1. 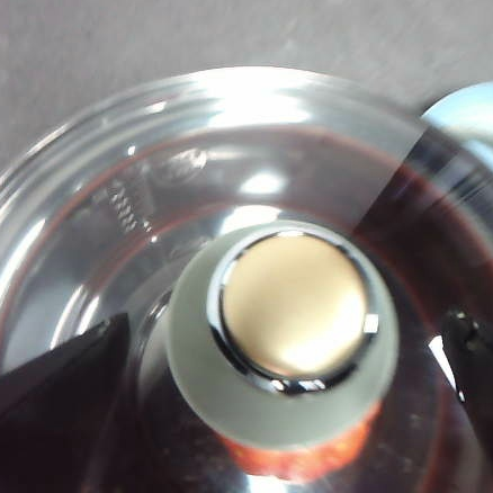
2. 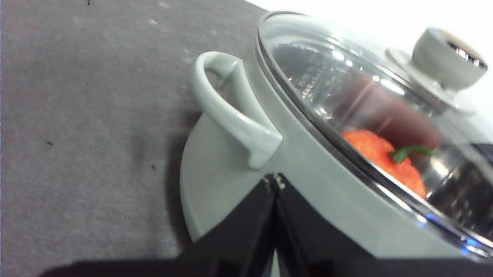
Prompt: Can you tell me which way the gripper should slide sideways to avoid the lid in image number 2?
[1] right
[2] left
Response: [2] left

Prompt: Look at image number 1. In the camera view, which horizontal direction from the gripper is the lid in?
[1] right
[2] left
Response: [2] left

